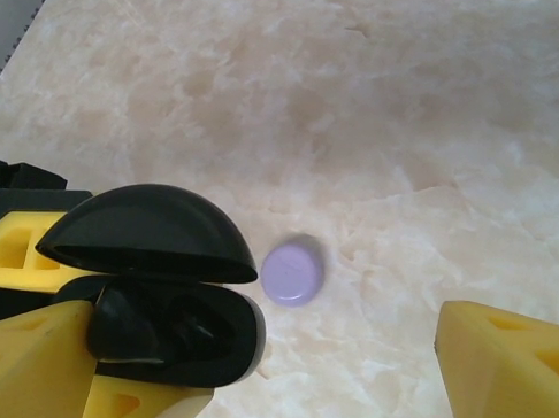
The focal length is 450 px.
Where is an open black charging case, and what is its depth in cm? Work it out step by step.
Location: (168, 275)
Edge pixels: (124, 187), (186, 384)
Apparent span = √((186 - 124)² + (384 - 187)²) = 207 px
Physical span ≈ 4.3 cm
Distance = focal length · physical span / apparent span = 450 · 4.3 / 207 = 9.3 cm
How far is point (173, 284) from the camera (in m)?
0.100
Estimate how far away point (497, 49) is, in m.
0.381
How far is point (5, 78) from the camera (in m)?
0.643
